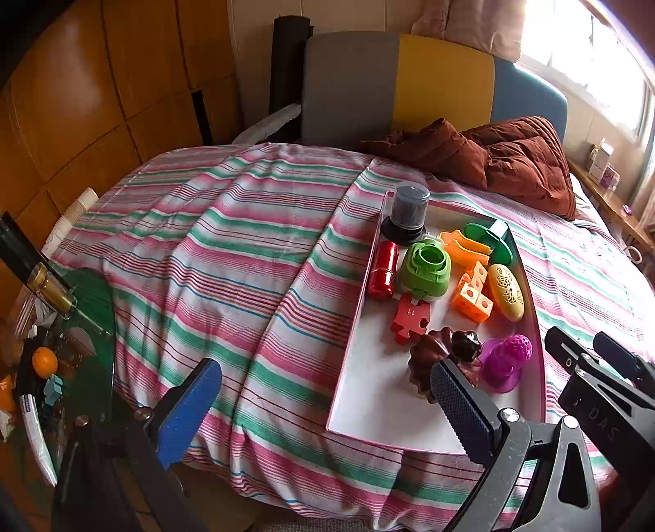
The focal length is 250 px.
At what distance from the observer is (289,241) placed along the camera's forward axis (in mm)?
310

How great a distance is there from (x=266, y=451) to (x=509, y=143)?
2.475 ft

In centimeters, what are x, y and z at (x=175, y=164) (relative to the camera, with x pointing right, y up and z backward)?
(-39.8, 32.2, -52.2)

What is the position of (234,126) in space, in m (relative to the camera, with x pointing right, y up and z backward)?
(-0.503, 0.882, -1.119)

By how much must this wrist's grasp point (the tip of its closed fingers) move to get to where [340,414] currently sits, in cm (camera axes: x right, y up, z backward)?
(1.2, -6.6, -5.0)

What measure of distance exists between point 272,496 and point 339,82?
1131 mm

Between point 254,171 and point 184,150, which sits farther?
point 184,150

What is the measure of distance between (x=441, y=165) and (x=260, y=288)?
1.253ft

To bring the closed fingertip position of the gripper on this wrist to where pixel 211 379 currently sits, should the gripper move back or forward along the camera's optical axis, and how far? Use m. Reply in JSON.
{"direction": "back", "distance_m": 0.035}

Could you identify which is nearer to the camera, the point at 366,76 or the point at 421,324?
the point at 421,324

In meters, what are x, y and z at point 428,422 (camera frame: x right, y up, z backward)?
(0.084, -0.111, -0.171)

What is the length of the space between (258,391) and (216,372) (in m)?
0.104

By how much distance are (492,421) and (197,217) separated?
42.0cm

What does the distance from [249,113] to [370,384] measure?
1506 millimetres

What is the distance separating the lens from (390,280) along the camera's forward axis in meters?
0.234

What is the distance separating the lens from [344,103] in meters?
0.794

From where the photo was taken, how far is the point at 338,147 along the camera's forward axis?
3.047 feet

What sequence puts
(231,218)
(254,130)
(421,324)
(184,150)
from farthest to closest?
(254,130)
(184,150)
(231,218)
(421,324)

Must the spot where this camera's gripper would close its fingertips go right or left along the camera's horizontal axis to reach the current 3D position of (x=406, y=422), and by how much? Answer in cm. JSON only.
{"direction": "right", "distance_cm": 6.5}

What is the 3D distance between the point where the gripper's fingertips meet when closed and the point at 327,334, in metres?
0.099

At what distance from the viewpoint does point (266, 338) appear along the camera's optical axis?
0.212 metres

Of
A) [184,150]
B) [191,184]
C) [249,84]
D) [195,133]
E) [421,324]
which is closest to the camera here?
[421,324]

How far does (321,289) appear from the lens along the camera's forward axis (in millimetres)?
261

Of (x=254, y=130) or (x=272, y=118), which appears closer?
(x=254, y=130)

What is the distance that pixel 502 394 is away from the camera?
17.5cm

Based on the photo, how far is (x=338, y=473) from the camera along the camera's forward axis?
0.153 m

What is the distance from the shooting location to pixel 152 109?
616 millimetres
